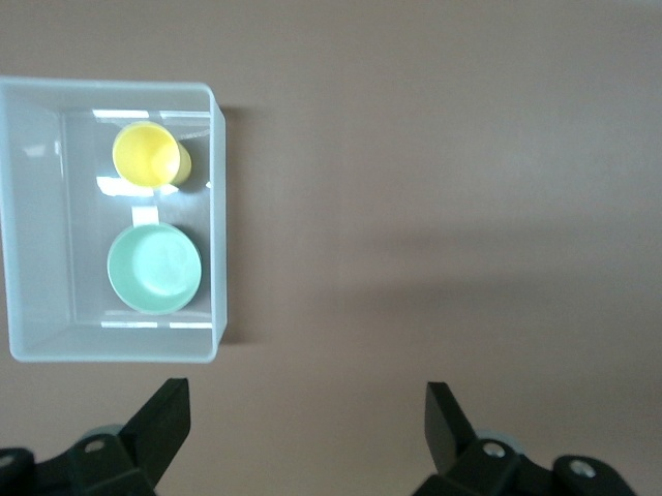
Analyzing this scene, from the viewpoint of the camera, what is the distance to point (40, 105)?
495 mm

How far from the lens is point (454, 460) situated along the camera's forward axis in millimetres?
114

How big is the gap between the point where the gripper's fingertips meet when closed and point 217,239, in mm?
368

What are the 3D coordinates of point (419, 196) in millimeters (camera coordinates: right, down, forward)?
(120, -78, 565)

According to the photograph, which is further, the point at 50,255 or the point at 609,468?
the point at 50,255

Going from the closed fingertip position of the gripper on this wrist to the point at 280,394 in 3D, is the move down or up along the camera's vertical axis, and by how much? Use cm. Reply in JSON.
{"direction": "down", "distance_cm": 14.5}

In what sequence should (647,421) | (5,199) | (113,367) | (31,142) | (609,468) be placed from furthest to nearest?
(647,421) > (113,367) > (31,142) > (5,199) > (609,468)

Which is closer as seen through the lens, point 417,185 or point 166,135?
point 166,135

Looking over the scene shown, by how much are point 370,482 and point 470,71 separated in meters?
0.616

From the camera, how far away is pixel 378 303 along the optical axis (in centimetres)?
57.8

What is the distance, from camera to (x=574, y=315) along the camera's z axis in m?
0.594

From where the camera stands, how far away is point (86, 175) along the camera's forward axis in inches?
21.42

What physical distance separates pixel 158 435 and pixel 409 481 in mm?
590

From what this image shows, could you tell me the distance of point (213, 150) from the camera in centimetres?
45.6

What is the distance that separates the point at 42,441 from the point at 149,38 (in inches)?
23.11

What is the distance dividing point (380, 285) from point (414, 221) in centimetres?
10.3

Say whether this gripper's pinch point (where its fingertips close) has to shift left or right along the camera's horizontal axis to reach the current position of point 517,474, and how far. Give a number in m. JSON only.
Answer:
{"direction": "right", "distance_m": 0.056}

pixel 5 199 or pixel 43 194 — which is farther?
pixel 43 194

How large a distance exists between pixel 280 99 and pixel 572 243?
1.527ft

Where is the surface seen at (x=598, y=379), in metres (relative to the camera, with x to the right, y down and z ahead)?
(0.403, 0.194, 0.606)

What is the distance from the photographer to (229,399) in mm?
582

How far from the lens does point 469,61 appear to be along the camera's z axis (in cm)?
54.9

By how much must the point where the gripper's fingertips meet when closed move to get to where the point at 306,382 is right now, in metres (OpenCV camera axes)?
(-0.030, 0.129, 0.421)

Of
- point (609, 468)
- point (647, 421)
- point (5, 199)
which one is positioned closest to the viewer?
point (609, 468)

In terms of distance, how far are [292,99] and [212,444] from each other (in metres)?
0.509

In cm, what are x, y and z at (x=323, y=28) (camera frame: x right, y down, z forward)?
(-1.5, -30.2, 53.5)

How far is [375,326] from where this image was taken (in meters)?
0.581
